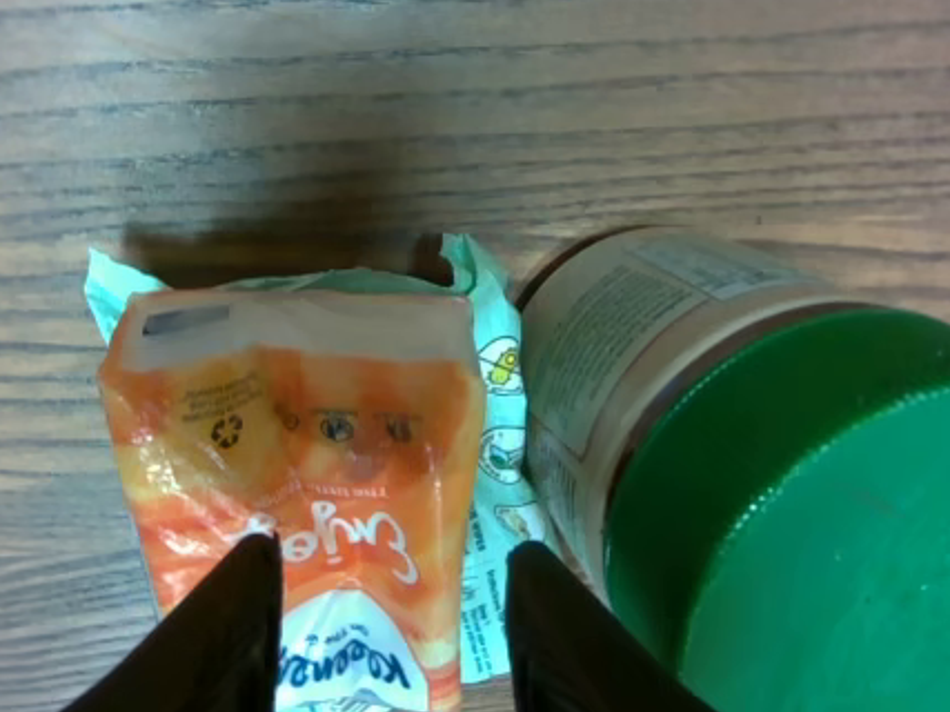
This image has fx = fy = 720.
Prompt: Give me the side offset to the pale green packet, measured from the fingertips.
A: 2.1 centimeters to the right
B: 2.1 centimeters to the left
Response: A

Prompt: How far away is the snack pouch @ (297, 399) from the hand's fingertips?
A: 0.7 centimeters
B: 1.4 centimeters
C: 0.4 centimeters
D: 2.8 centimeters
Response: D

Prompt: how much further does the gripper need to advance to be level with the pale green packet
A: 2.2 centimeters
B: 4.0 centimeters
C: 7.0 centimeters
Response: B

